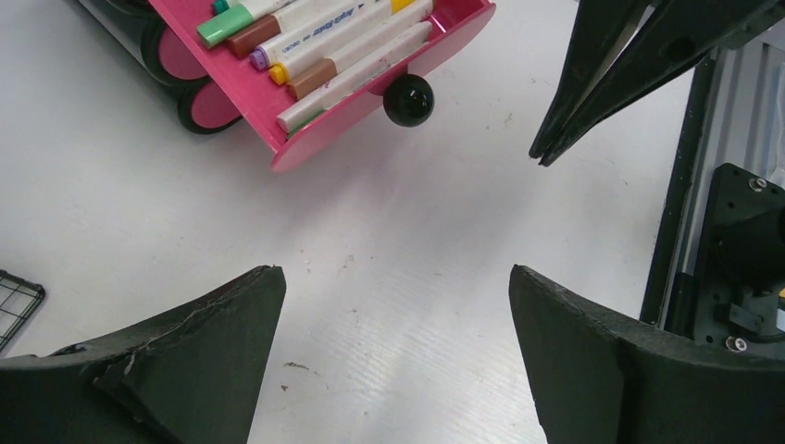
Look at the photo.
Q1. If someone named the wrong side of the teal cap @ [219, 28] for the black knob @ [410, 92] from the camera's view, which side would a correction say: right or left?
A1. Right.

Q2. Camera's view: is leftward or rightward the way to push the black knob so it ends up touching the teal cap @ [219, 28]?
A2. Leftward.

